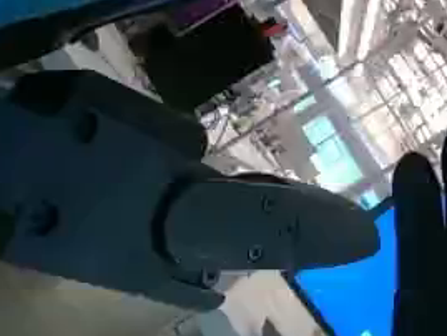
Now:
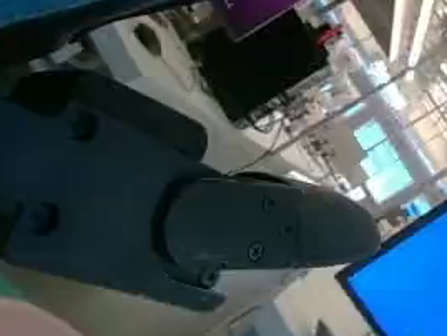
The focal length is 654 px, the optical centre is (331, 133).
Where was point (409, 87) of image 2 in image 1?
[358, 81]
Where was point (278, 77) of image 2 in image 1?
[223, 73]
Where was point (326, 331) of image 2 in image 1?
[273, 330]
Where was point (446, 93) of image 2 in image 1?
[394, 88]
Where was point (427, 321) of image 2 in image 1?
[376, 317]
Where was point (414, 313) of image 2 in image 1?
[362, 309]
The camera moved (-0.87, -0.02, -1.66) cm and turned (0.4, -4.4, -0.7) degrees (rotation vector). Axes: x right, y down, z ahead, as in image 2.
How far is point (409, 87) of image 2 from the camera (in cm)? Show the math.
Match in image 1: (358, 81)
Lens distortion: small
Without the rotation = (358, 81) rotated by (-0.4, 4.4, 0.7) degrees = (409, 86)
Shift in y = 86 - 87 = -1 px, too small to triangulate
Estimated depth ≈ 605.6 cm
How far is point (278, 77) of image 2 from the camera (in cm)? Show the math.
Match in image 1: (223, 73)
Lens distortion: small
Without the rotation = (223, 73) rotated by (-0.4, 4.4, 0.7) degrees = (275, 77)
Shift in x = 275 - 278 = -3 px, too small to triangulate
Estimated depth ≈ 185.0 cm
